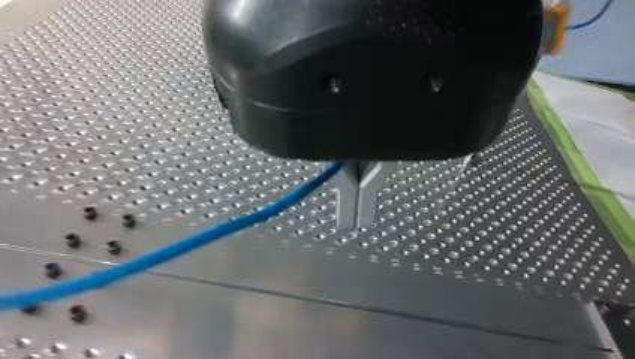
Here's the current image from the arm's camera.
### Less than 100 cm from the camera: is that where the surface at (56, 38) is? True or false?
True

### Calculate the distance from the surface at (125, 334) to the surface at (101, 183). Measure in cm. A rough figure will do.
16 cm

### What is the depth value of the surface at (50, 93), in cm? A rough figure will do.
48 cm

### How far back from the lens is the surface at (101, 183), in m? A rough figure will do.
0.39 m

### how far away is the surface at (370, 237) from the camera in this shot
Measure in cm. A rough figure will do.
42 cm

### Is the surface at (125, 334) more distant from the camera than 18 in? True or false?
False

